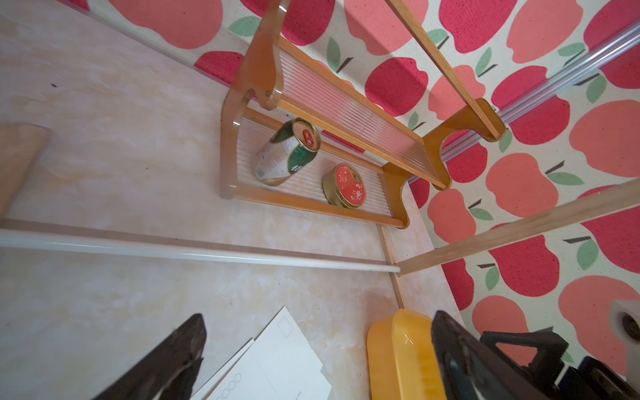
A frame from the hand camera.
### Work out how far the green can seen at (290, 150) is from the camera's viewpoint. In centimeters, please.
Along the camera's viewing axis, the green can seen at (290, 150) is 31.6 cm out.

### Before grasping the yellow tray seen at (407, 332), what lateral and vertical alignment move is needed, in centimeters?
To aim the arm at the yellow tray seen at (407, 332), jog it 17.8 cm to the right and 32.9 cm down.

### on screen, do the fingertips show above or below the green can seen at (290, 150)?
In the 2D image, the fingertips are below the green can seen at (290, 150).

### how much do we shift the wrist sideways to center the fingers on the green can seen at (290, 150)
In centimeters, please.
Lining my fingers up with the green can seen at (290, 150) takes a sideways move of 3.6 cm to the left.

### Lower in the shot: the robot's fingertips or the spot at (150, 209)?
The robot's fingertips are lower in the shot.

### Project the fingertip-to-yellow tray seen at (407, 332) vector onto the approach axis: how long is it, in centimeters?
Along the tool axis, the yellow tray seen at (407, 332) sits beyond the tool tip by 21.3 cm.

